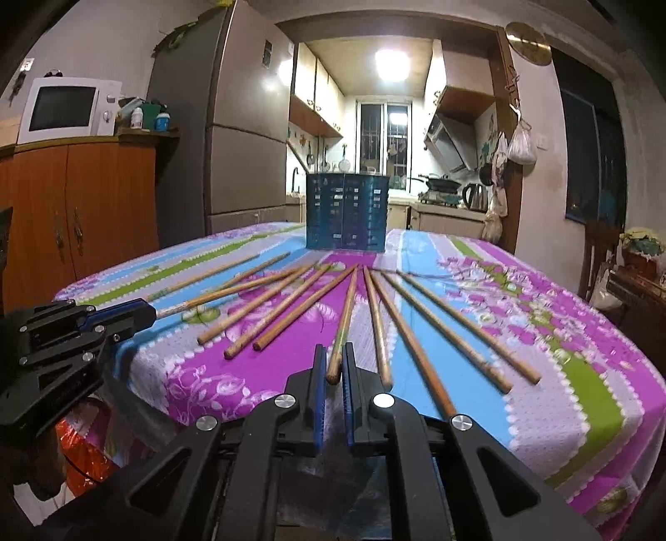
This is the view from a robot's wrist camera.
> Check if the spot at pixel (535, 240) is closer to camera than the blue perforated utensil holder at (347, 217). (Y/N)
N.
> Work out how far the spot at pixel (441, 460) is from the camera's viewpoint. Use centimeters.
About 6.3 cm.
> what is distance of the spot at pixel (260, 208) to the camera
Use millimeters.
About 1112 mm.
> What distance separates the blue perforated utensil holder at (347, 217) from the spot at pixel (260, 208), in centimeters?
About 80.4 cm.
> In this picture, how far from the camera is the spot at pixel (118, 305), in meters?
About 0.137 m.
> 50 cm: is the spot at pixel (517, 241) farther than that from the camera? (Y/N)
Y.
